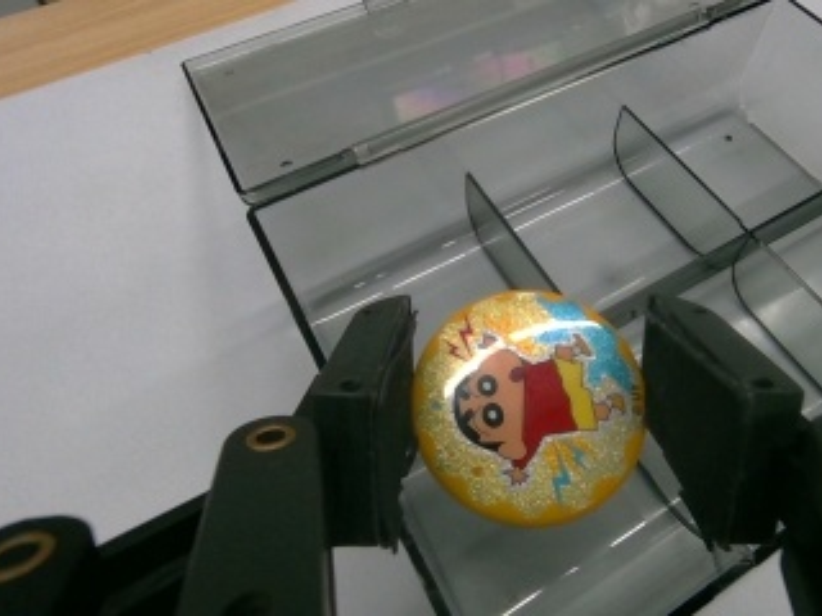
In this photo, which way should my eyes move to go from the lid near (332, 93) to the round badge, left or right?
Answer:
right
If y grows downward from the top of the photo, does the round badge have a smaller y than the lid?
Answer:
no
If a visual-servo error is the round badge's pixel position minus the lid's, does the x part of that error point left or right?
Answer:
right
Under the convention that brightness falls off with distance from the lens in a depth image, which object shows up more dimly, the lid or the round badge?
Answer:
the lid
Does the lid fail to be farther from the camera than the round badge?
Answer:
no
